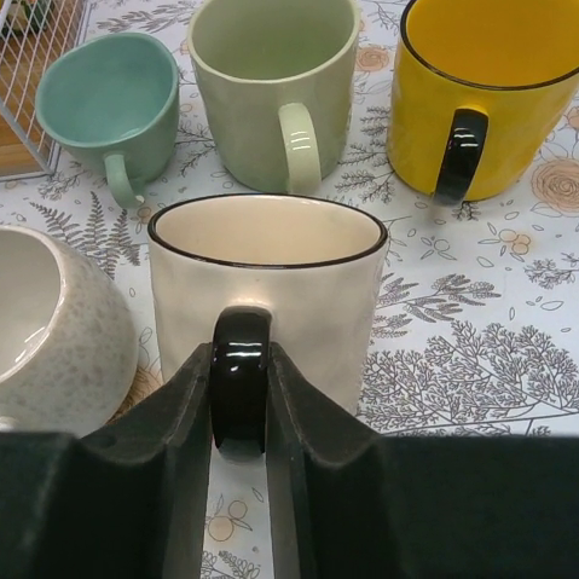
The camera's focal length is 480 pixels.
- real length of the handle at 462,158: 4.1 centimeters
